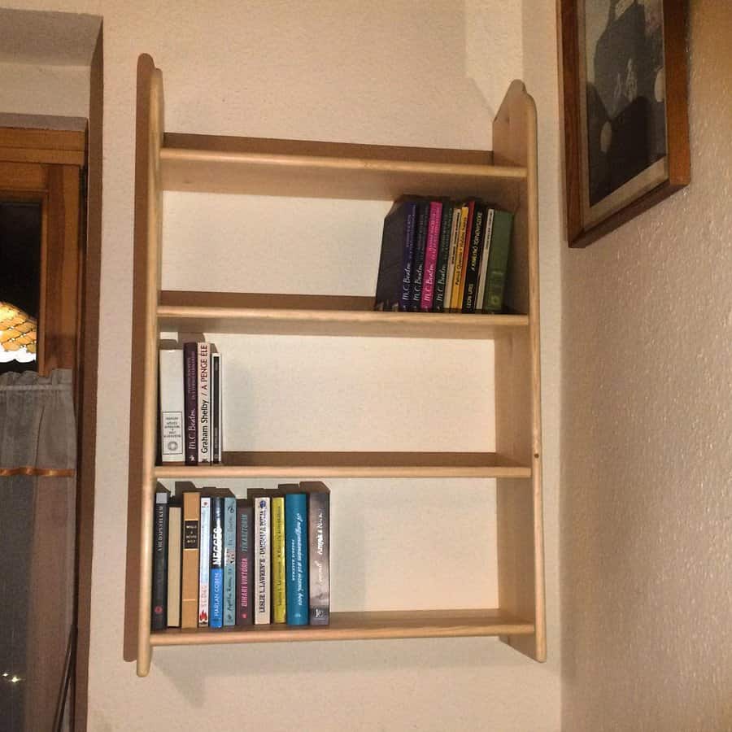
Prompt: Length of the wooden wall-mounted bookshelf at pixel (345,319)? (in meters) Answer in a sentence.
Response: The overall length of the wooden wall-mounted bookshelf at pixel (345,319) works out to 1.000 m.

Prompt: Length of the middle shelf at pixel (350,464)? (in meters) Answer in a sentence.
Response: The overall length of the middle shelf at pixel (350,464) works out to 0.585 m.

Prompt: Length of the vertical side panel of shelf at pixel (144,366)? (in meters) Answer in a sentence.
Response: The overall length of the vertical side panel of shelf at pixel (144,366) works out to 0.922 m.

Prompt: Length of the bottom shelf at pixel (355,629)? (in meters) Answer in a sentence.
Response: The overall length of the bottom shelf at pixel (355,629) works out to 0.562 m.

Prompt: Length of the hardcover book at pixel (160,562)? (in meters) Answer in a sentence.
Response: The overall length of the hardcover book at pixel (160,562) works out to 0.206 m.

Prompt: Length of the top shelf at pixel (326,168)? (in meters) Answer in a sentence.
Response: The overall length of the top shelf at pixel (326,168) works out to 0.569 m.

